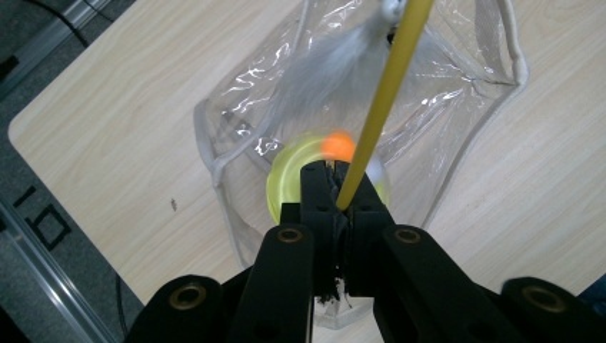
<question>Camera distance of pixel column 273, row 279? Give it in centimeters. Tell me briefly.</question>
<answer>Along the camera's viewing axis, pixel column 273, row 279 is 6.1 centimeters out.</answer>
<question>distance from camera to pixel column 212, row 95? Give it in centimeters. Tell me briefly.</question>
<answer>The camera is separated from pixel column 212, row 95 by 36.8 centimeters.</answer>
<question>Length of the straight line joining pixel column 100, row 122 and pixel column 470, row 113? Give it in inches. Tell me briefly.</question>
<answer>The distance from pixel column 100, row 122 to pixel column 470, row 113 is 17.4 inches.</answer>
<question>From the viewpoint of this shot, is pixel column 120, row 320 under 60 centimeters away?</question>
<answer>No</answer>
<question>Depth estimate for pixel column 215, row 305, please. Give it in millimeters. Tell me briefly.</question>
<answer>In camera coordinates, pixel column 215, row 305 has a depth of 55 millimeters.</answer>
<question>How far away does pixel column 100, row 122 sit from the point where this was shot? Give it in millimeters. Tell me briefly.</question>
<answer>Seen from the camera, pixel column 100, row 122 lies at a depth of 381 millimeters.</answer>
